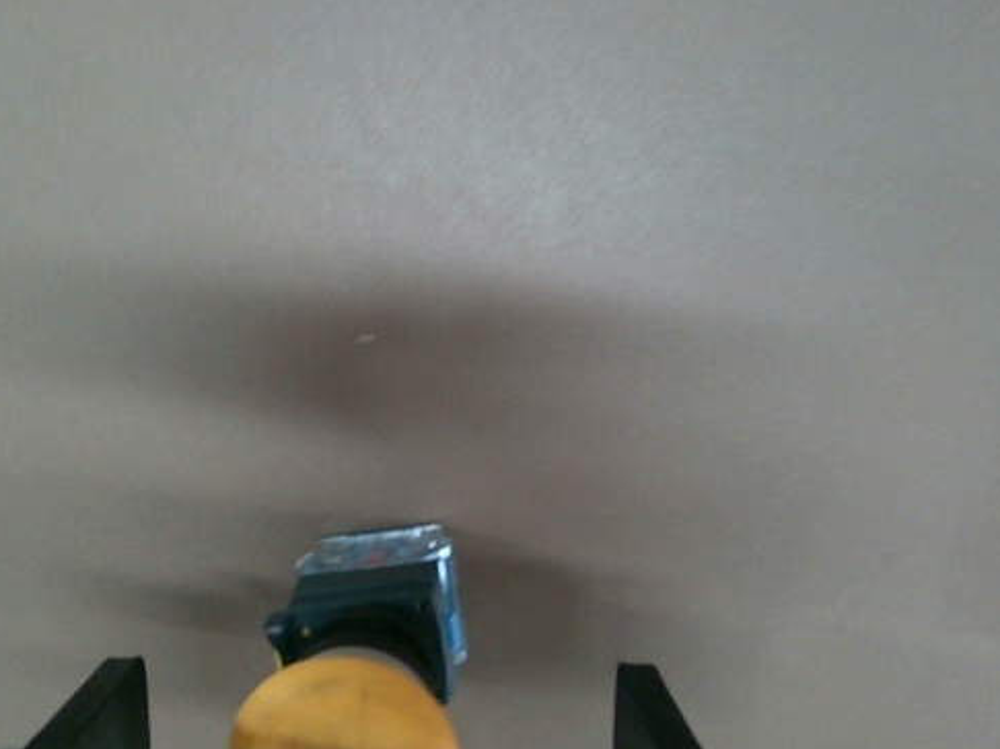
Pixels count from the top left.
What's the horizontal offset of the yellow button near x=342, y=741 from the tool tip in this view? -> I'd say 0.005 m left.
